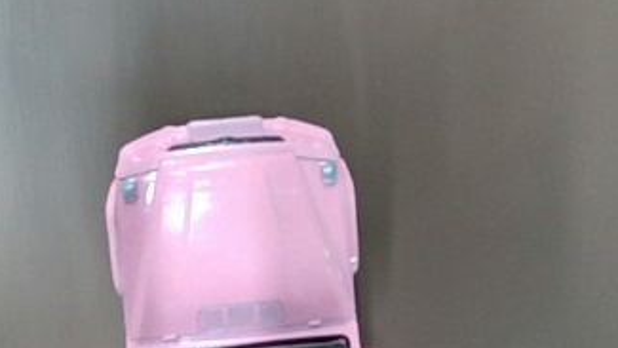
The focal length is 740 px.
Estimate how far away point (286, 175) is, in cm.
14.2
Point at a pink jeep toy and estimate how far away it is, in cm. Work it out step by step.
Position in the image: (231, 213)
Edges: (114, 284), (356, 255)
Span in the image = sqrt((356 - 114)^2 + (284 - 255)^2) = 244 px
Actual span: about 4.8 cm
Depth = focal length * actual span / span in the image = 740 * 4.8 / 244 = 14.6 cm
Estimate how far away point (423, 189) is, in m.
0.176
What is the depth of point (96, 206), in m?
0.164
